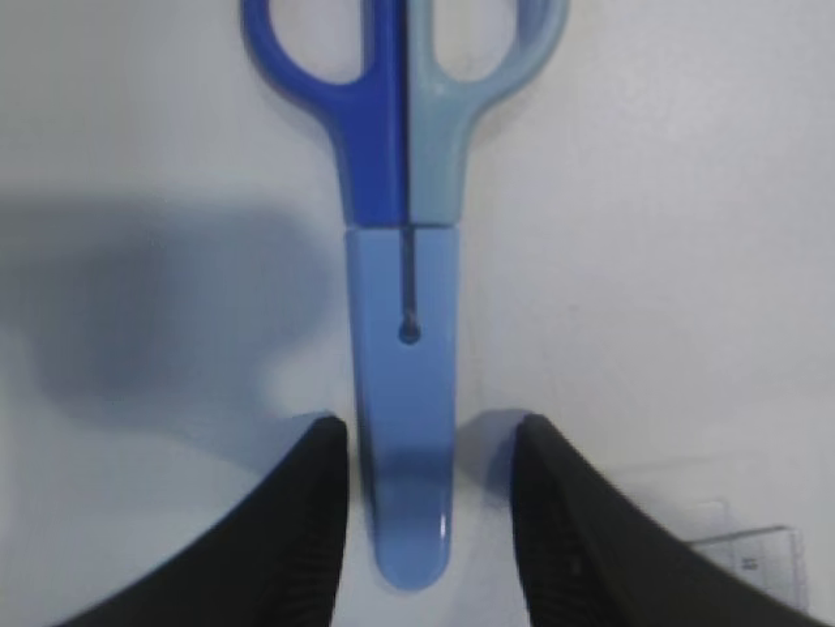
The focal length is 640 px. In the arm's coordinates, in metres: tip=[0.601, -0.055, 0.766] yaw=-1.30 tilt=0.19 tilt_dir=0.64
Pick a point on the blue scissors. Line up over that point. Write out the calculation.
Blue scissors: pixel (401, 123)
Spot straight below the gripper: (430, 461)
Offset right in the image ≈ -0.006 m
Offset up in the image ≈ 0.062 m
Image right, in the arm's axes = (cos(yaw), sin(yaw)) = (cos(-1.30), sin(-1.30)) = (0.267, -0.964)
Image up, in the arm's axes = (-sin(yaw), cos(yaw)) = (0.964, 0.267)
Move = offset right × image right + offset up × image up = -0.006 × (0.267, -0.964) + 0.062 × (0.964, 0.267) = (0.058, 0.022) m
Target = tip + move = (0.601, -0.055) + (0.058, 0.022) = (0.659, -0.033) m
Distance to move = √(0.058² + 0.022²) = 0.062 m
Lined up before the move (within 0.02 m)? 0.062 ≥ 0.02, so no
